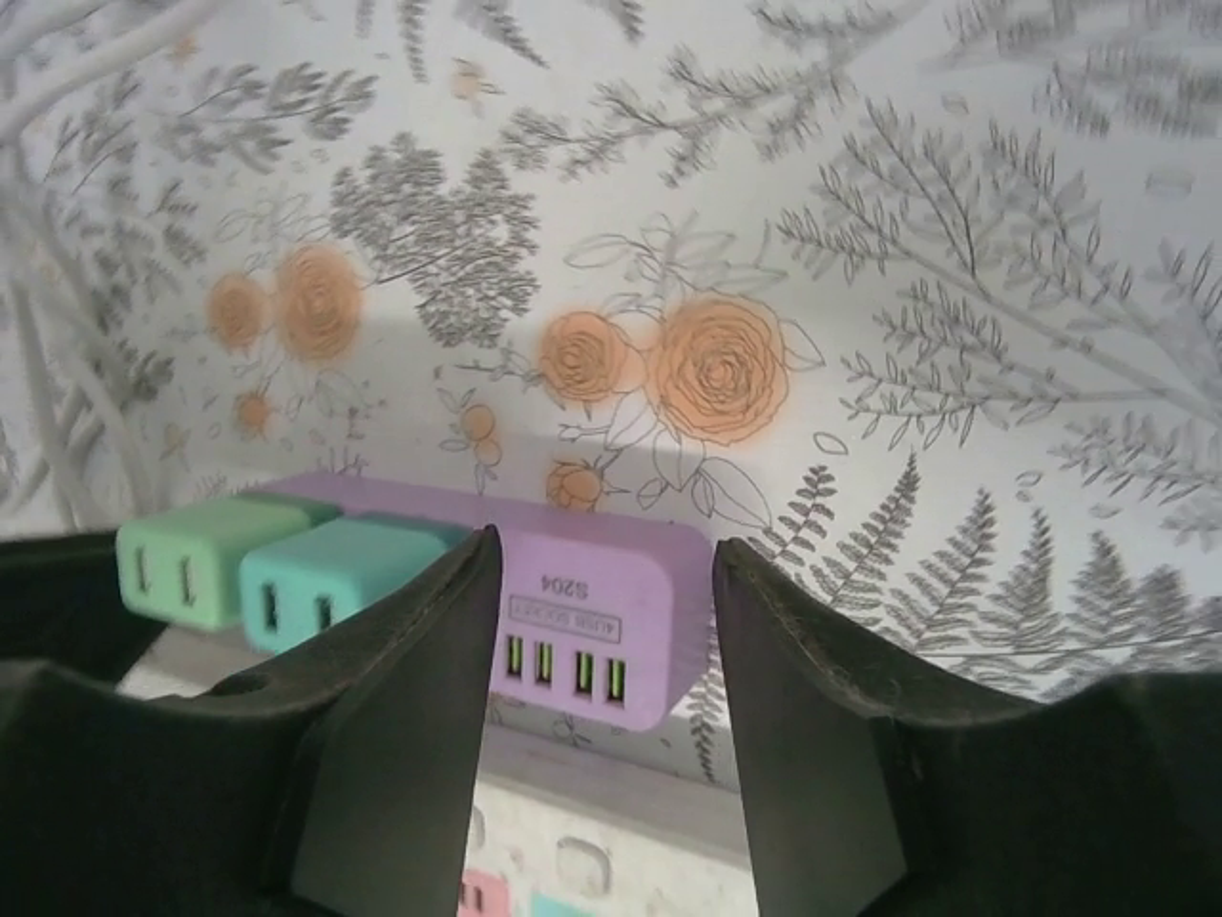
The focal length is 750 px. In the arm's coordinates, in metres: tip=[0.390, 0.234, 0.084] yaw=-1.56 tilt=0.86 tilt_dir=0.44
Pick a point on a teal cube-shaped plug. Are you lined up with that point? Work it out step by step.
Teal cube-shaped plug: at (346, 575)
Going straight down, the gripper lands at: (716, 501)
Gap right in the image ≈ -0.063 m
Gap up in the image ≈ -0.011 m
Image right, in the arm's axes = (cos(yaw), sin(yaw)) = (cos(-1.56), sin(-1.56)) = (0.011, -1.000)
Image up, in the arm's axes = (-sin(yaw), cos(yaw)) = (1.000, 0.011)
Move = gap right × image right + gap up × image up = -0.063 × (0.011, -1.000) + (-0.011) × (1.000, 0.011) = (-0.012, 0.063) m
Goal = tip + move = (0.390, 0.234) + (-0.012, 0.063) = (0.378, 0.297) m
Distance to move = √((-0.012)² + 0.063²) = 0.064 m
Lined up (within 0.02 m)? 0.064 ≥ 0.02, so no
